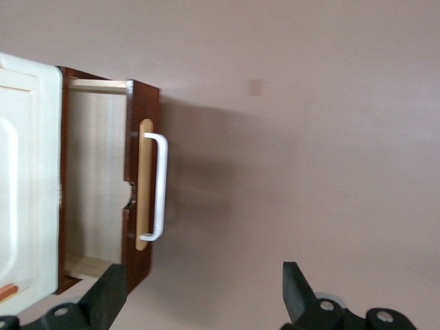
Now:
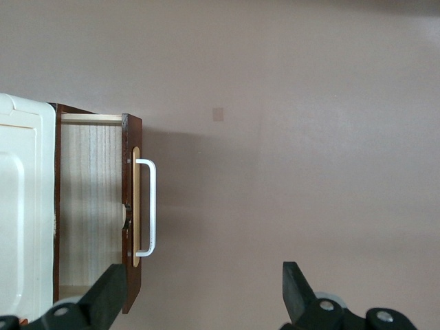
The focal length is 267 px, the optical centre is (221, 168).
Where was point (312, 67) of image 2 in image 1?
[386, 25]
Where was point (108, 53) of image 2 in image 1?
[141, 17]
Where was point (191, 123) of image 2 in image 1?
[223, 97]
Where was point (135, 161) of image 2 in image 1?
[143, 135]
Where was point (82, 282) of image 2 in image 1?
[97, 255]
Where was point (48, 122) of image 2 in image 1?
[51, 86]
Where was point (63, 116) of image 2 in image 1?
[72, 81]
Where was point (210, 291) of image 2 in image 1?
[230, 288]
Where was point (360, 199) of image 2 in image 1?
[439, 210]
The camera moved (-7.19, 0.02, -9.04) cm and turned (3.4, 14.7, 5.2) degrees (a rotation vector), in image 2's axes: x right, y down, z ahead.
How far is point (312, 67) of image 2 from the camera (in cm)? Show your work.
In image 1: (386, 25)
Lens distortion: small
Without the rotation = (386, 25) rotated by (-3.4, -14.7, -5.2) degrees = (289, 49)
Parallax in x = 289 − 312 = -23 px
Pixels from centre = 289 − 221 = 68 px
Depth = (focal length × move right − pixels from centre × move ahead) ÷ parallax = (267 × (-7.19) − 68 × (-9.04)) ÷ (-23) = (-1919.73 − (-614.72)) ÷ (-23) = -1305.01 ÷ (-23) = 56.7 cm
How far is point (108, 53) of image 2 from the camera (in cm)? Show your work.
In image 1: (141, 17)
Lens distortion: small
Without the rotation = (141, 17) rotated by (-3.4, -14.7, -5.2) degrees = (48, 32)
Parallax in x = 48 − 108 = -60 px
Pixels from centre = 48 − 221 = -173 px
Depth = (focal length × move right − pixels from centre × move ahead) ÷ parallax = (267 × (-7.19) − (-173) × (-9.04)) ÷ (-60) = (-1919.73 − 1563.92) ÷ (-60) = -3483.65 ÷ (-60) = 58.1 cm
